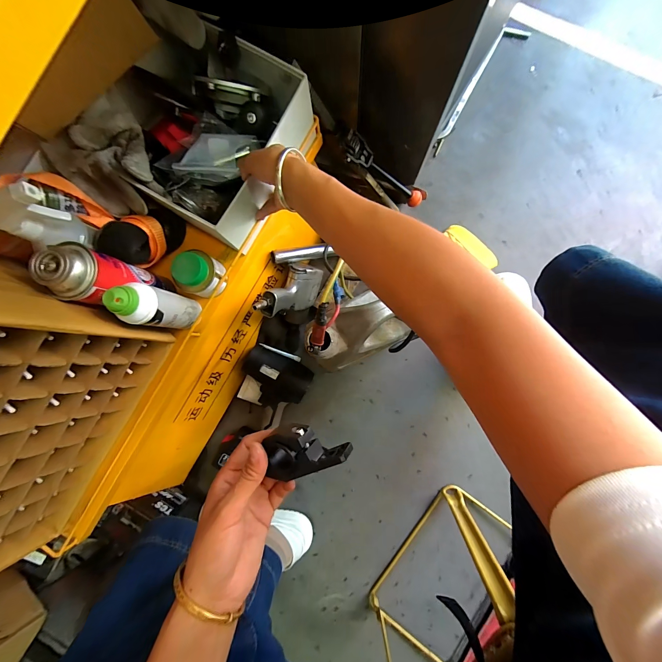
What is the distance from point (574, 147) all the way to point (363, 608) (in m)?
1.213

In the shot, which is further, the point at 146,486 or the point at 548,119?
the point at 548,119

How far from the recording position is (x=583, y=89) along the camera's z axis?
0.703m

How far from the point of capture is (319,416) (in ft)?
2.289

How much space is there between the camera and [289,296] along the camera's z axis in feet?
1.829

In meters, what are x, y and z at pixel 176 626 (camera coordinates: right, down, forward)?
(-0.106, 0.203, 0.194)

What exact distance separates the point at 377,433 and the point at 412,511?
0.192 meters

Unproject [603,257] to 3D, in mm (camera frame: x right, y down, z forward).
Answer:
(316, -85, 328)

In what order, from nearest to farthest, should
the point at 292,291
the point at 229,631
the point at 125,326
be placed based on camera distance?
the point at 229,631 → the point at 125,326 → the point at 292,291

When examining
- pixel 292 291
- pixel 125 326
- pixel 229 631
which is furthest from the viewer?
pixel 292 291

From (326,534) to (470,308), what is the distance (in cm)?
72.5

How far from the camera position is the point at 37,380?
0.312 m

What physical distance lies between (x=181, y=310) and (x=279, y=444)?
0.903 feet

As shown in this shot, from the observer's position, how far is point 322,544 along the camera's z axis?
683mm

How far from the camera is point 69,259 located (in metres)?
0.307

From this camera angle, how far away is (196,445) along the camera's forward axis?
682 mm

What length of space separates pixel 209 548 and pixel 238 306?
1.430ft

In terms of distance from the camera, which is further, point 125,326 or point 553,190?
point 553,190

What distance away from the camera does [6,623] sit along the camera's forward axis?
0.444 m

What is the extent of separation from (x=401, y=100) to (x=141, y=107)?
436mm

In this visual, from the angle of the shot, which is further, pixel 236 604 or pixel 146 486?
pixel 146 486

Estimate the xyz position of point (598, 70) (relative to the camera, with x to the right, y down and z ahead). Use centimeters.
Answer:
(67.3, -65.4, 71.0)

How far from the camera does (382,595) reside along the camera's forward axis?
2.182ft
